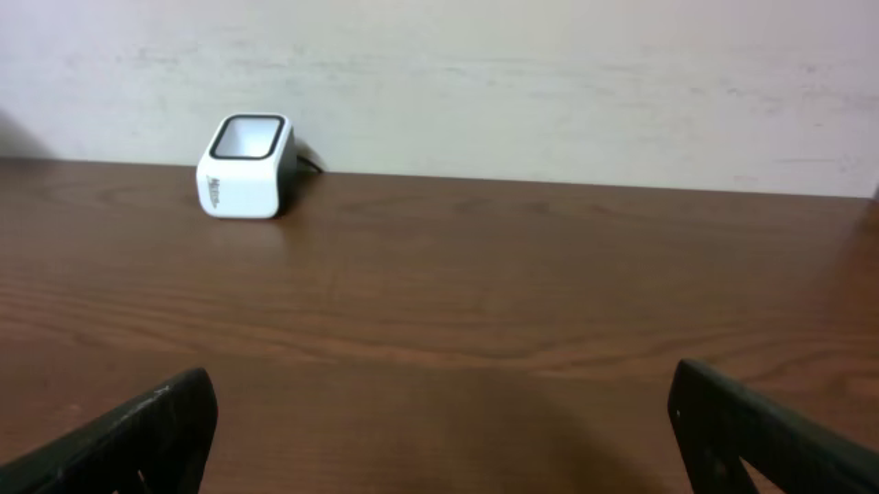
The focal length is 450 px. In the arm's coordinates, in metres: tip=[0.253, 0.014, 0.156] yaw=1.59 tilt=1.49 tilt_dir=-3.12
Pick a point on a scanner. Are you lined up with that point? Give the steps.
Scanner: pixel (249, 169)
Going straight down, the gripper lands: below the image
Gap right in the image ≈ -0.200 m
Gap up in the image ≈ 0.383 m
Image right, in the arm's axes = (cos(yaw), sin(yaw)) = (cos(1.59), sin(1.59)) = (-0.019, 1.000)
Image up, in the arm's axes = (-sin(yaw), cos(yaw)) = (-1.000, -0.019)
Move = gap right × image right + gap up × image up = -0.200 × (-0.019, 1.000) + 0.383 × (-1.000, -0.019) = (-0.379, -0.207) m
Goal = tip + move = (0.253, 0.014) + (-0.379, -0.207) = (-0.126, -0.193) m
Distance to move = √((-0.379)² + (-0.207)²) = 0.432 m
Lined up (within 0.02 m)? 0.432 ≥ 0.02, so no
